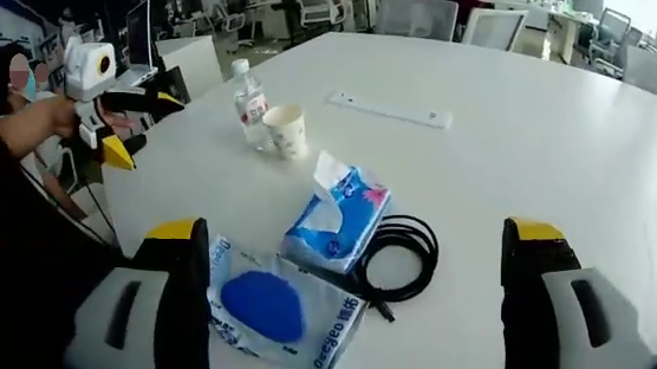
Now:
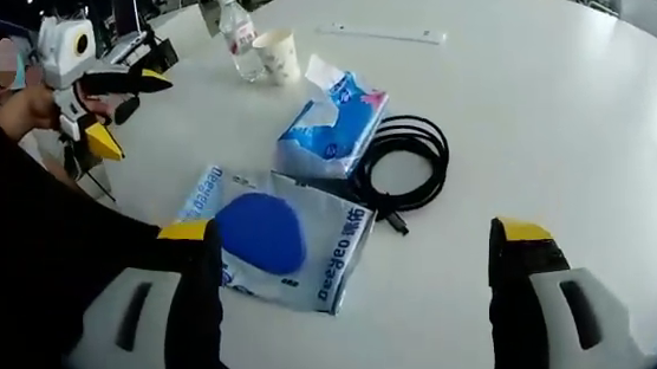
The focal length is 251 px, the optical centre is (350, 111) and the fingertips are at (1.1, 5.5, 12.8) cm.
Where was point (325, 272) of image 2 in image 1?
[321, 346]
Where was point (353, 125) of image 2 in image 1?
[355, 225]
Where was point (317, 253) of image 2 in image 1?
[315, 330]
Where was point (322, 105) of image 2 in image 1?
[327, 205]
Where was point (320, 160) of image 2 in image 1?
[323, 258]
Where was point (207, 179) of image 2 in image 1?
[215, 249]
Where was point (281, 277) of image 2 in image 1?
[282, 344]
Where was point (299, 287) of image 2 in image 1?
[298, 355]
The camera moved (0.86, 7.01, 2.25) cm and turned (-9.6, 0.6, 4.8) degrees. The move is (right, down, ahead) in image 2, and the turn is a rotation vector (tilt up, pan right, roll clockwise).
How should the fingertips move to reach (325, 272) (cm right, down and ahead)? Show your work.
Same point in image 1: (321, 346)
Lens distortion: large, but it mostly cancels out here
Without the rotation = (321, 346) rotated by (9.6, -0.6, -4.8) degrees = (338, 279)
Disparity in x = 338 - 325 = 13 px
Pixels from centre = 338 - 350 = -12 px
Depth = (focal length * move right - pixels from centre * move ahead) / disparity = (251 * 0.86 - (-12) * 2.25) / 13 = (215.86 - (-27)) / 13 = 242.86 / 13 = 18.7 cm
Right of the camera ~ -2.2 cm
Down from the camera ~ 14.2 cm
Offset = (right, down, depth) - fingertips = (-2.2, 14.2, 18.7) - (1.1, 5.5, 12.8) = (-3.3, 8.7, 5.9) cm
Is that point where the fingertips would close? no
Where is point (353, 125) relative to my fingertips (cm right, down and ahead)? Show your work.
Same point in image 1: (355, 225)
Lens distortion: too large to triangulate
Depth by eye ~ 26.7 cm
Right of the camera = (x - centre x) * depth / focal length = (353 - 350) * 26.7 / 251 = 0.3 cm
Down from the camera = (y - centre y) * depth / focal length = (125 - 111) * 26.7 / 251 = 1.5 cm
Offset = (right, down, depth) - fingertips = (0.3, 1.5, 26.7) - (1.1, 5.5, 12.8) = (-0.8, -4.0, 13.9) cm
Is that point where the fingertips would close? no
